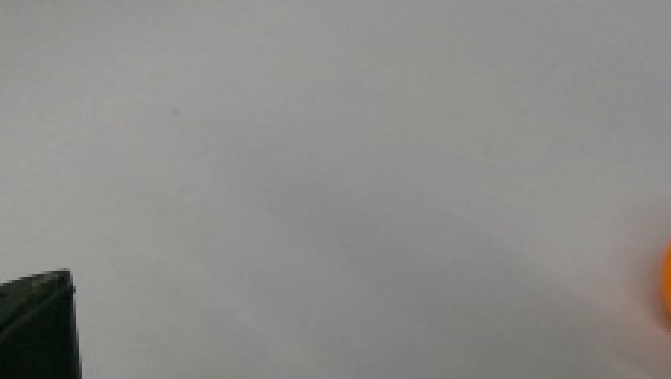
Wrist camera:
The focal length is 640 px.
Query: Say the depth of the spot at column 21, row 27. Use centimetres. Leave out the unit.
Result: 24.0
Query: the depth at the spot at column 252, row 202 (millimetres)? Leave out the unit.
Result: 188
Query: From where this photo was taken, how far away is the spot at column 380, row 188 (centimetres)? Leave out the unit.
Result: 19.1
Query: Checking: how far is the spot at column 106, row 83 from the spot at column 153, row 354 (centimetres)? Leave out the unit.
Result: 10.5
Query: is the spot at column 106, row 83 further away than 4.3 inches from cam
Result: Yes.
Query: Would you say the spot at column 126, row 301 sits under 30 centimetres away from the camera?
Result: Yes.
